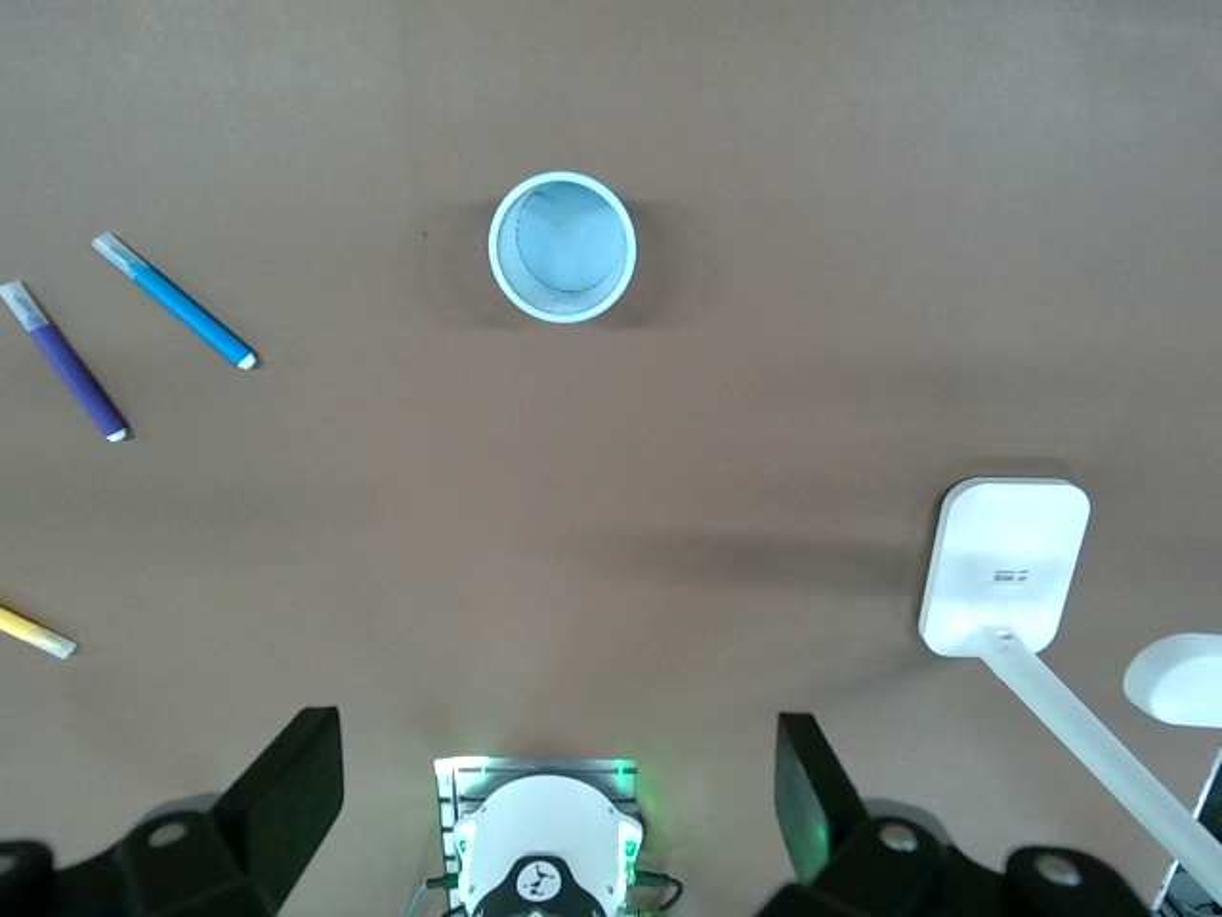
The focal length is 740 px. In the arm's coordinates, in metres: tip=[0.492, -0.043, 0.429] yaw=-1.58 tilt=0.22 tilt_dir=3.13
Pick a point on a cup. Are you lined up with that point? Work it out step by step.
Cup: pixel (562, 237)
Where the gripper would land: (594, 352)
Error right in the picture ≈ -0.022 m
Error up in the picture ≈ 0.086 m
Picture right, in the arm's axes = (cos(yaw), sin(yaw)) = (cos(-1.58), sin(-1.58)) = (-0.009, -1.000)
Picture up, in the arm's axes = (-sin(yaw), cos(yaw)) = (1.000, -0.009)
Move = error right × picture right + error up × picture up = -0.022 × (-0.009, -1.000) + 0.086 × (1.000, -0.009) = (0.086, 0.021) m
Goal = tip + move = (0.492, -0.043) + (0.086, 0.021) = (0.578, -0.022) m
Length of the move = √(0.086² + 0.021²) = 0.089 m
Lined up (within 0.02 m)? 0.089 ≥ 0.02, so no
